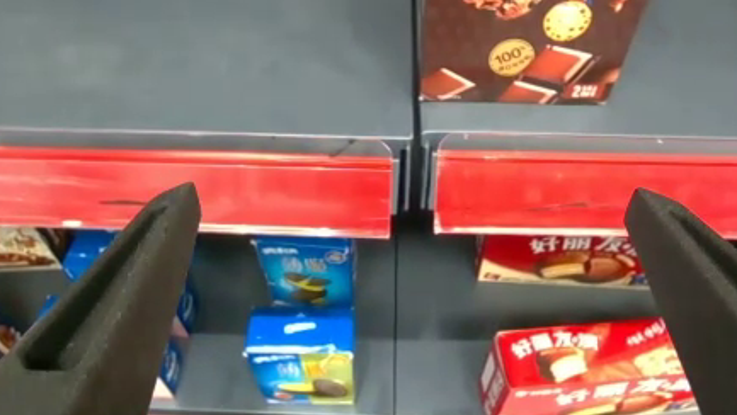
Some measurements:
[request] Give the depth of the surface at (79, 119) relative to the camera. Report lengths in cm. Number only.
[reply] 27.0
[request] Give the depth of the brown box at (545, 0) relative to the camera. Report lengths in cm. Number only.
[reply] 22.8
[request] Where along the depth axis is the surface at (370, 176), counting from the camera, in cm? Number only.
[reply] 26.0
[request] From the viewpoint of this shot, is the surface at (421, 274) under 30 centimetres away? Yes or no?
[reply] no
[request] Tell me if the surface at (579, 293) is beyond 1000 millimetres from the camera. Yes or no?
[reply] no
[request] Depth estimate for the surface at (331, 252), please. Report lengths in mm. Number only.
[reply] 577
